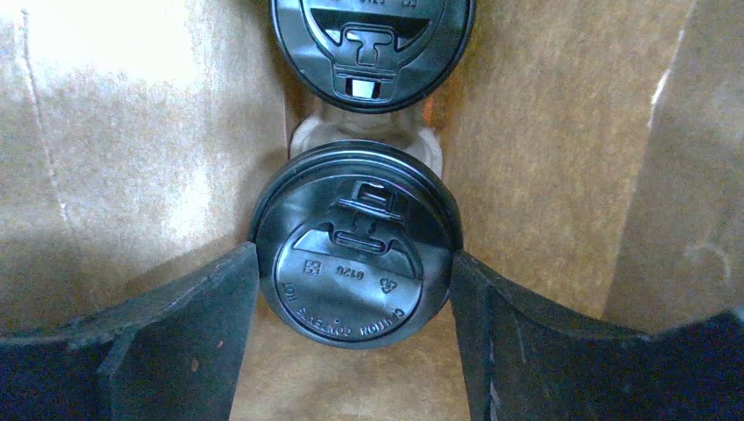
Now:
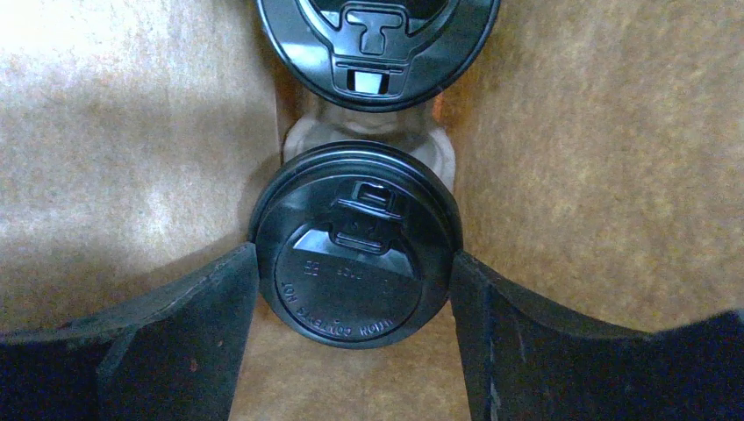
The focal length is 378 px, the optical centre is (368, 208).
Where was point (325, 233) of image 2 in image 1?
moved
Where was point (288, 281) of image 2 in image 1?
moved
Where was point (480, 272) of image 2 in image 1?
on the gripper
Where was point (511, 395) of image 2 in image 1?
on the gripper
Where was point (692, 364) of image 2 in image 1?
on the gripper
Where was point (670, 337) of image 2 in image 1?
on the gripper
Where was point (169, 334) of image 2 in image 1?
on the gripper
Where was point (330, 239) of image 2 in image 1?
moved
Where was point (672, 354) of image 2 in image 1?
on the gripper
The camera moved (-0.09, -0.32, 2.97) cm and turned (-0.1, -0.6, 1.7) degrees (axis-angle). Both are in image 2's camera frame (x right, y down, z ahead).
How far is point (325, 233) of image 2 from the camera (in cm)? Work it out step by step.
Same point in image 1: it moved, so can't triangulate
Depth ≈ 13.6 cm
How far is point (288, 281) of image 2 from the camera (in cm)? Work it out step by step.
Same point in image 1: it moved, so can't triangulate
Depth ≈ 14.2 cm
